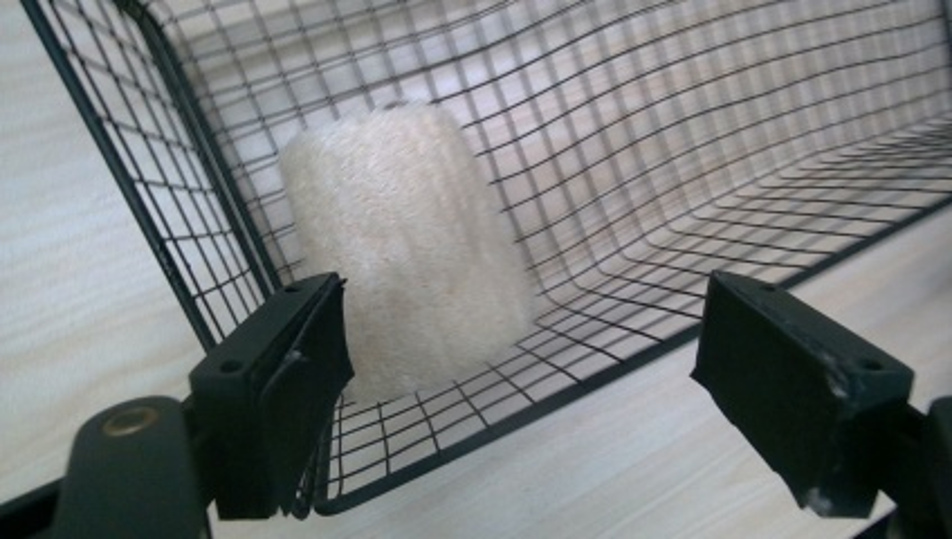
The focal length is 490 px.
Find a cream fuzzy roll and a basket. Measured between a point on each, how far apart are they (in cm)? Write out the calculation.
Cream fuzzy roll: at (398, 218), depth ≈ 13.1 cm
Basket: at (701, 135), depth ≈ 22.6 cm
Offset in the image plane ≈ 13.5 cm
Depth offset = 22.6 - 13.1 = 9.5 cm
Distance = √(offset in the image plane² + depth offset²) = √(13.5² + 9.5²) = 16.5 cm
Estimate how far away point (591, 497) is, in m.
0.23
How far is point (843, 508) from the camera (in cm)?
6.7
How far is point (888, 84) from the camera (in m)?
0.25
